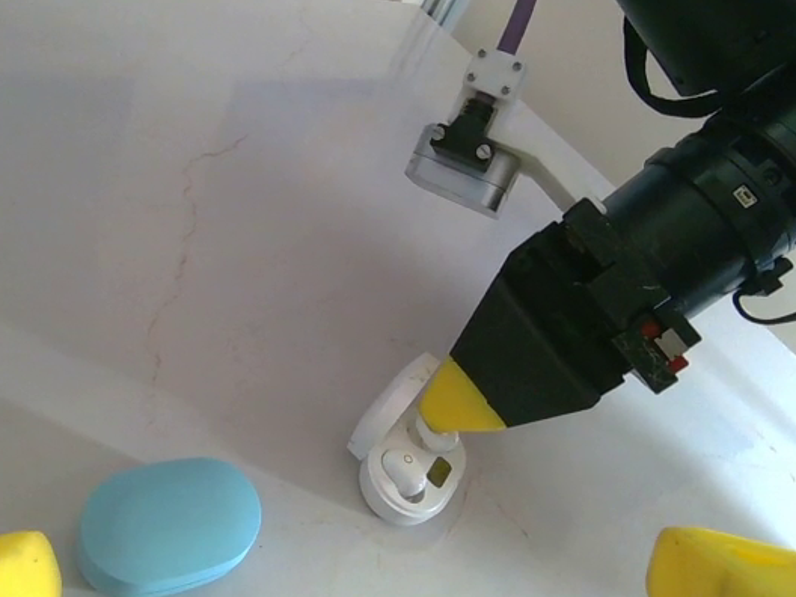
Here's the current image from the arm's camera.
<question>Which do the jaws come closer to, the closed blue charging case at pixel 171,526 or the white earbud at pixel 403,468? Tell me briefly.</question>
<answer>Should be the closed blue charging case.</answer>
<question>lateral offset of the open white charging case at pixel 386,504 from the end effector's fingertips. Give it in cm. Tell me briefly.</question>
<answer>From here, 1.6 centimeters to the right.</answer>
<question>How far does the camera sit from the open white charging case at pixel 386,504, in cm? Tell me briefly.</question>
<answer>About 24.5 centimeters from the camera.</answer>
